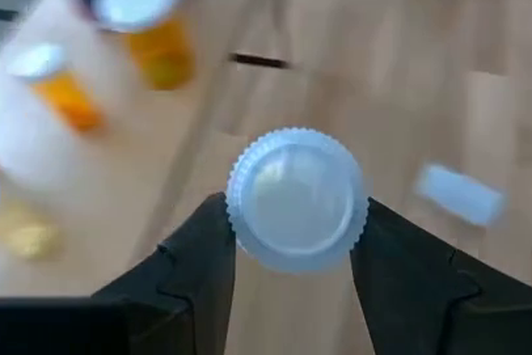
To grasp the ribbed white cap, the gripper must open about 3.1 centimetres.
The camera is separated from the ribbed white cap by 9.1 centimetres.
